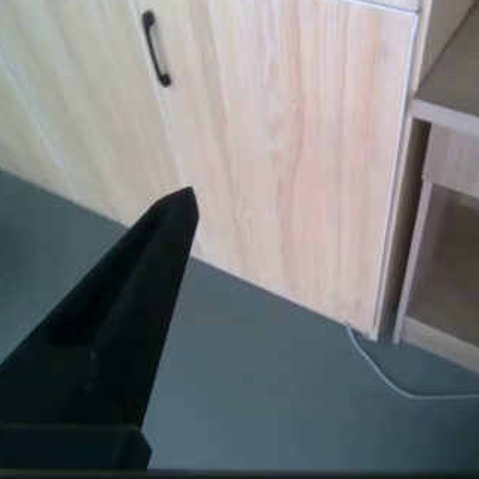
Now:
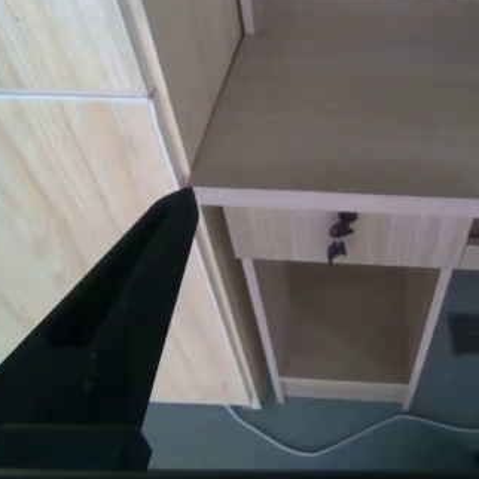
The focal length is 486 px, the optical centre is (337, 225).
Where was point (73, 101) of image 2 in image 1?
[358, 4]
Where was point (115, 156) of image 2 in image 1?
[368, 58]
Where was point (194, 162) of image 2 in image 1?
[421, 82]
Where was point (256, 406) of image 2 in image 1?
[373, 337]
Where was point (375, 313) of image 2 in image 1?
out of view
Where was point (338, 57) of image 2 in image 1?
out of view
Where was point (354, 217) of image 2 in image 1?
out of view
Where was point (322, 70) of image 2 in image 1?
out of view
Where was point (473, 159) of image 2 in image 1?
out of view
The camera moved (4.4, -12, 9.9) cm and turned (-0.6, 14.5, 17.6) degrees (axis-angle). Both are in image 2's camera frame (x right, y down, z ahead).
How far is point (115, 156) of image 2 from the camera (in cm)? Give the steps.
Match in image 1: (368, 58)
Lens distortion: small
With the camera's turn undone = (368, 58) rotated by (0.6, -14.5, -17.6) degrees = (191, 65)
Shift in y = 65 - 156 = -91 px
Pixels from centre = 65 - 225 = -160 px
Depth = (focal length · move down - pixels from centre · move ahead) / shift = (486 · (-12) - (-160) · 9.9) / (-91) = (-5832 - (-1584)) / (-91) = -4248 / (-91) = 46.7 cm
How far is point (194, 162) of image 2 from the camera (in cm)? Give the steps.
Match in image 1: (421, 82)
Lens distortion: small
With the camera's turn undone = (421, 82) rotated by (0.6, -14.5, -17.6) degrees = (251, 77)
Shift in y = 77 - 162 = -85 px
Pixels from centre = 77 - 225 = -148 px
Depth = (focal length · move down - pixels from centre · move ahead) / shift = (486 · (-12) - (-148) · 9.9) / (-85) = (-5832 - (-1465.2)) / (-85) = -4366.8 / (-85) = 51.4 cm
